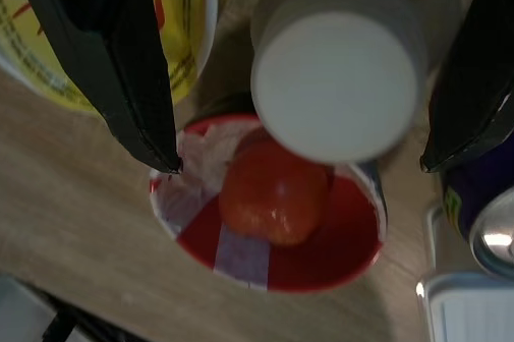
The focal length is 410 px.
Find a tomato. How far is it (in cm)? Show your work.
Position in the image: (273, 194)
Endpoints: (226, 168), (324, 217)
Span in the image = √((324 − 226)² + (217 − 168)²) = 110 px
Actual span ≈ 6.7 cm
Depth = focal length × actual span ÷ span in the image = 410 × 6.7 ÷ 110 = 25.0 cm
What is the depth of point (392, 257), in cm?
31.4
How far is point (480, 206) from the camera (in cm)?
13.1
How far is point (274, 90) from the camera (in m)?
0.09
